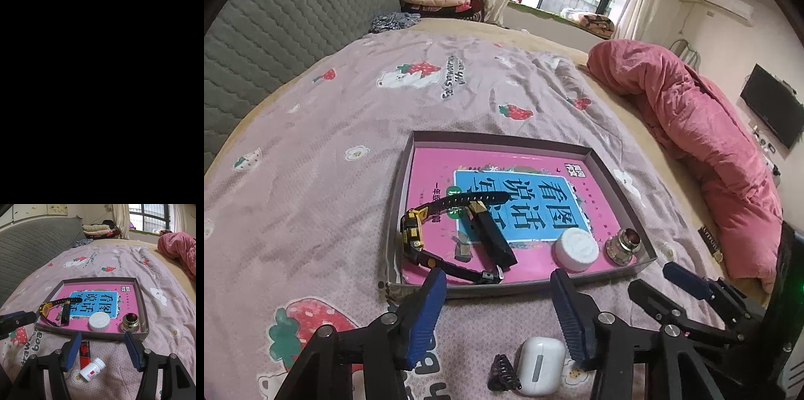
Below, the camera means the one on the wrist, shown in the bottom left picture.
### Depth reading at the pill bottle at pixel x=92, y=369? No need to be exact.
5 in

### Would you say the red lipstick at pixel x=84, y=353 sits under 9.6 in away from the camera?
yes

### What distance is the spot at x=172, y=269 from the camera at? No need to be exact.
17 in

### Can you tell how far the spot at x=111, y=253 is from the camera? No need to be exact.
23 in

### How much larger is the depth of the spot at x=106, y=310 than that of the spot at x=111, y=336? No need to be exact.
3 in

